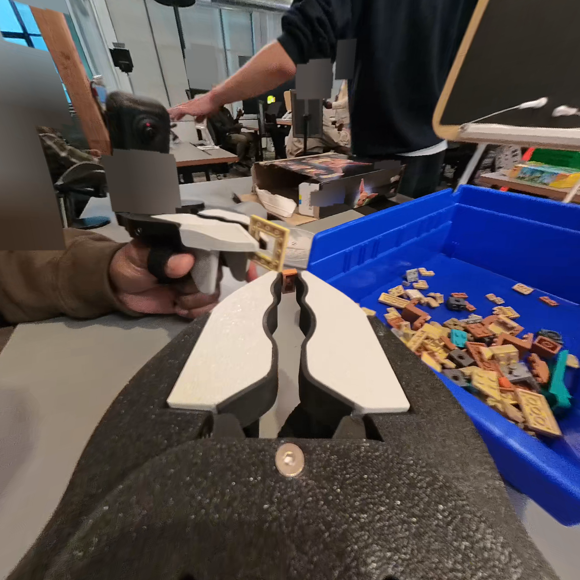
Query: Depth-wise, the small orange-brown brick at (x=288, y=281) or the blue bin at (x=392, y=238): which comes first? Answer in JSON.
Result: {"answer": "small orange-brown brick"}
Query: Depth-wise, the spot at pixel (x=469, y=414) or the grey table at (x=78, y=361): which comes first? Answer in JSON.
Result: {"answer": "spot at pixel (x=469, y=414)"}
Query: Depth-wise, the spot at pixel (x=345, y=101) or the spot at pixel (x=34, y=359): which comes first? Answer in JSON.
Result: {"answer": "spot at pixel (x=34, y=359)"}
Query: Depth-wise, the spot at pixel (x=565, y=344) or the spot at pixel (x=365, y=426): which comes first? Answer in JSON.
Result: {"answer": "spot at pixel (x=365, y=426)"}
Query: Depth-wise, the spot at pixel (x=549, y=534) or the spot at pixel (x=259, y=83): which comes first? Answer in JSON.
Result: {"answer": "spot at pixel (x=549, y=534)"}
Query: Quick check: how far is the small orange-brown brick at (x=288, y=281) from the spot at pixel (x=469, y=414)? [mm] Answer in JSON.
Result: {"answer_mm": 128}
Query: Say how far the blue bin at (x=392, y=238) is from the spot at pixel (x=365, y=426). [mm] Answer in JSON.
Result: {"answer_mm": 266}
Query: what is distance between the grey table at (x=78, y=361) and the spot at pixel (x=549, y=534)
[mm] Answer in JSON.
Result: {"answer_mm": 366}
